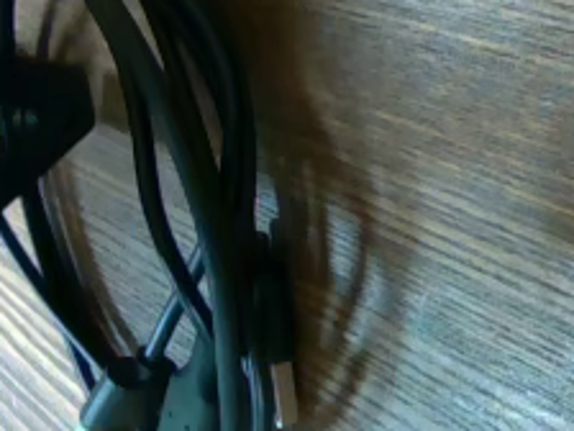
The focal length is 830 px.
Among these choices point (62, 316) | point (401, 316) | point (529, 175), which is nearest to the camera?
point (529, 175)

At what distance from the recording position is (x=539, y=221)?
0.366ft

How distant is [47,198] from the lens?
215 mm

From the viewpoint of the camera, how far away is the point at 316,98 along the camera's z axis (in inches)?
5.48

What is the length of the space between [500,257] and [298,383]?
5.4cm

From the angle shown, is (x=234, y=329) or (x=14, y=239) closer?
(x=234, y=329)

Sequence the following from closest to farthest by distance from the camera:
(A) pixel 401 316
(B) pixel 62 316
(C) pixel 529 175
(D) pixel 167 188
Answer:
(C) pixel 529 175, (A) pixel 401 316, (D) pixel 167 188, (B) pixel 62 316

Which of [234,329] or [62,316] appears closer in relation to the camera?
[234,329]

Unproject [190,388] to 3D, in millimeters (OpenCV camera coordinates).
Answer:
(-17, 31, 158)

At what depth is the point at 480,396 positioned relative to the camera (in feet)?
0.411

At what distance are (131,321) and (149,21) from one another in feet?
0.240

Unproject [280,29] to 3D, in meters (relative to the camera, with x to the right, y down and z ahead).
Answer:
(-0.001, -0.032, 0.142)

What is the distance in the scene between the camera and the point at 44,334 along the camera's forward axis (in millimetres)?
230

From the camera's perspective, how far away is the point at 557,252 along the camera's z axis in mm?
110

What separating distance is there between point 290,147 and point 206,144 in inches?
0.56

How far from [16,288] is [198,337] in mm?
95

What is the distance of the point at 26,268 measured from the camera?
0.705 feet

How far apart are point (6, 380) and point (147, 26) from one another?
0.133 m

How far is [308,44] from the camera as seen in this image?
0.453 ft

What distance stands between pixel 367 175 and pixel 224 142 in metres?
0.029

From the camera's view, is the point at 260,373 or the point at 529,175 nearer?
the point at 529,175

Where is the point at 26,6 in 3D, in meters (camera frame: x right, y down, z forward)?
(-0.061, -0.050, 0.204)

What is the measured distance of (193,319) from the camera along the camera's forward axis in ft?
0.521
